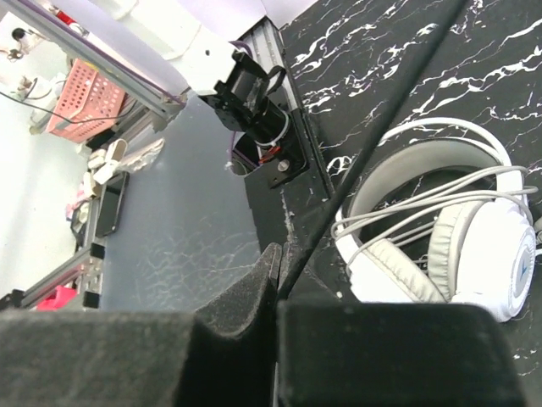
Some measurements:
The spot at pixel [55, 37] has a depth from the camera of 0.70 meters.
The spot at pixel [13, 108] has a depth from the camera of 2.59 meters.
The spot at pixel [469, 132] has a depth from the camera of 0.39 meters.
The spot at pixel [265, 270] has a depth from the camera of 0.11 meters.
